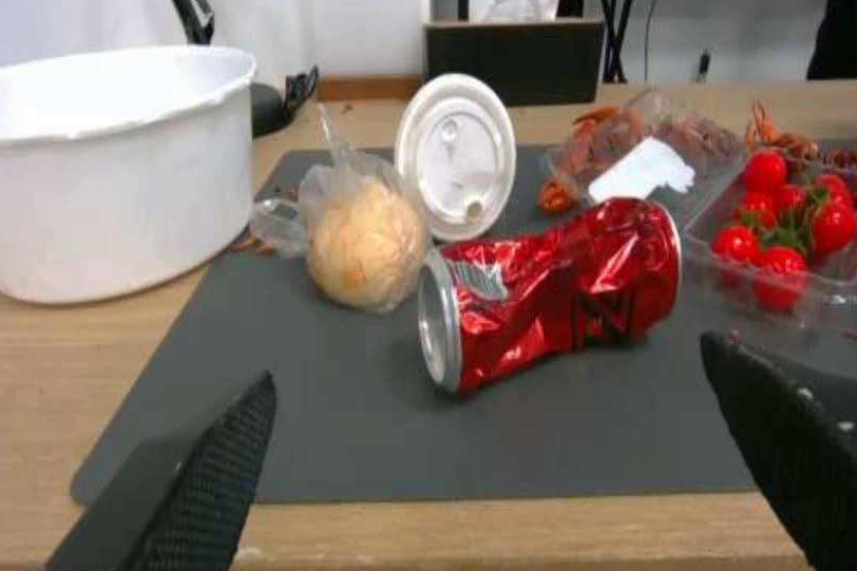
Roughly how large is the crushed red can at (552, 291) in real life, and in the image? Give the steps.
Actual size ~ 14.0 cm
Opposite edges: (419, 329), (680, 255)
Apparent size = sqrt((680 - 419)**2 + (329 - 255)**2) = 271 px
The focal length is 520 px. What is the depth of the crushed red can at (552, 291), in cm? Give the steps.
Distance = focal length * actual size / apparent size = 520 * 14.0 / 271 = 26.9 cm
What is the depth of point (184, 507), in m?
0.08
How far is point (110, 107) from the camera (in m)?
0.45
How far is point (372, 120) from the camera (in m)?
0.64
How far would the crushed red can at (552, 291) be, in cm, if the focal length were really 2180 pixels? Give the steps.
Distance = focal length * actual size / apparent size = 2180 * 14.0 / 271 = 112.6 cm
